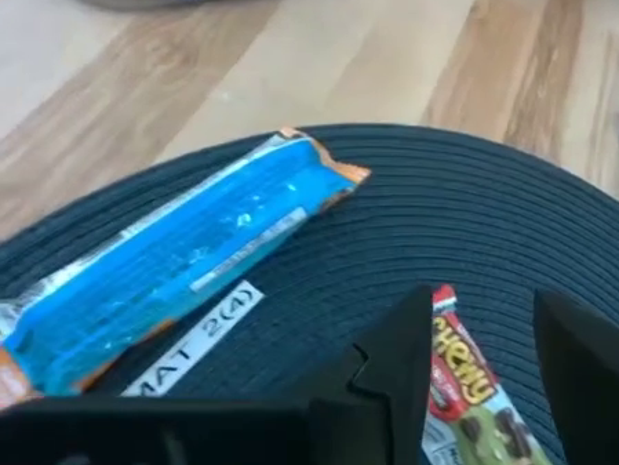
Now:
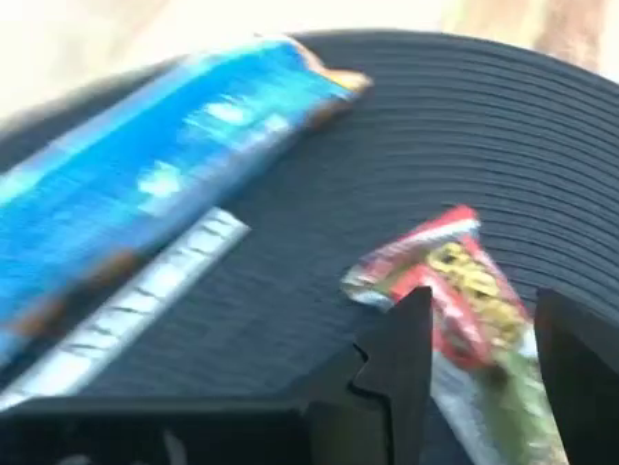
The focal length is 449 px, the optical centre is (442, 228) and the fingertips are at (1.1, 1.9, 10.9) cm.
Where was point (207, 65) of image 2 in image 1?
[245, 162]
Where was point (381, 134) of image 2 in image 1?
[376, 218]
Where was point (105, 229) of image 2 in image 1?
[158, 305]
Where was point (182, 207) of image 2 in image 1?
[220, 282]
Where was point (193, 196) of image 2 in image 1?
[229, 273]
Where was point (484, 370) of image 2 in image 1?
[460, 422]
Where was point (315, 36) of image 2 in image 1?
[322, 130]
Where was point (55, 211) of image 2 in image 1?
[120, 291]
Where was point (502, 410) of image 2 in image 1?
[475, 455]
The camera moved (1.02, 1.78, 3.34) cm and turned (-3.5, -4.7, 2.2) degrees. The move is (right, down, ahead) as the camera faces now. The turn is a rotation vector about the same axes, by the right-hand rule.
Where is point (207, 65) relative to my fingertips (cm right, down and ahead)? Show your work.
In image 1: (245, 162)
Lens distortion: small
With the camera's turn undone = (245, 162) rotated by (3.5, 4.7, -2.2) degrees = (283, 143)
Disparity in y = 143 - 65 = 78 px
Pixels from centre = 143 - 228 = -85 px
Depth = (focal length × move down - pixels from centre × move ahead) / disparity = (449 × 1.78 - (-85) × 3.34) / 78 = (799.22 - (-283.9)) / 78 = 1083.12 / 78 = 13.9 cm
Right of the camera = (x - centre x) × depth / focal length = (207 - 442) × 13.9 / 449 = -7.3 cm
Down from the camera = (y - centre y) × depth / focal length = (65 - 228) × 13.9 / 449 = -5.0 cm
From the fingertips = (right, down, depth) - fingertips = (-7.3, -5.0, 13.9) - (1.1, 1.9, 10.9) = (-8.4, -6.9, 3.0) cm
Between the fingers? no
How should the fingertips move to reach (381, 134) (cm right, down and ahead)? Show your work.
In image 1: (376, 218)
Lens distortion: small
With the camera's turn undone = (376, 218) rotated by (3.5, 4.7, -2.2) degrees = (412, 193)
Disparity in y = 193 - 134 = 59 px
Pixels from centre = 193 - 228 = -35 px
Depth = (focal length × move down - pixels from centre × move ahead) / disparity = (449 × 1.78 - (-35) × 3.34) / 59 = (799.22 - (-116.9)) / 59 = 916.12 / 59 = 15.5 cm
Right of the camera = (x - centre x) × depth / focal length = (381 - 442) × 15.5 / 449 = -2.1 cm
Down from the camera = (y - centre y) × depth / focal length = (134 - 228) × 15.5 / 449 = -3.2 cm
From the fingertips = (right, down, depth) - fingertips = (-2.1, -3.2, 15.5) - (1.1, 1.9, 10.9) = (-3.2, -5.1, 4.6) cm
Between the fingers? no
